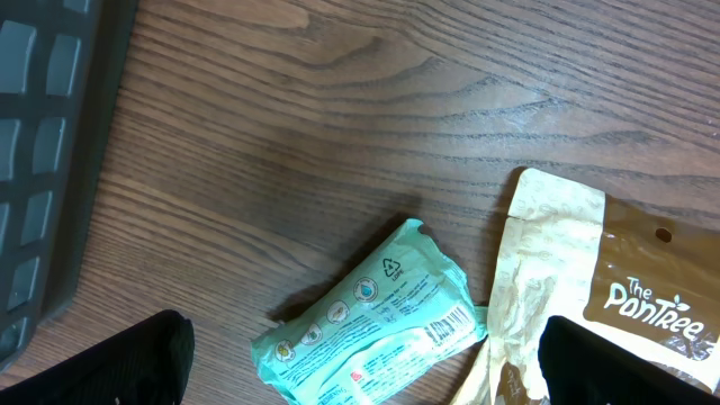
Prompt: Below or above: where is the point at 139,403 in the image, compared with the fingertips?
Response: Below.

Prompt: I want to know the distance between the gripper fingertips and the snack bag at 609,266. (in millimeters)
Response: 140 millimeters.

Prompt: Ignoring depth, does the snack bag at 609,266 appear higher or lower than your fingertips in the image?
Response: Higher.

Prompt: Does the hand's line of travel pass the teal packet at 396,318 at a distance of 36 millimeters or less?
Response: Nope.

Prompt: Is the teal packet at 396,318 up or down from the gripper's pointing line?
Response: Down.

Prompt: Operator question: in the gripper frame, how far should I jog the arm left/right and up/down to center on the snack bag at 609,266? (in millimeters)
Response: 118 millimeters to the right and 30 millimeters down.

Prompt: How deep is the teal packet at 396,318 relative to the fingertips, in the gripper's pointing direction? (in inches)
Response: 3.0 inches.

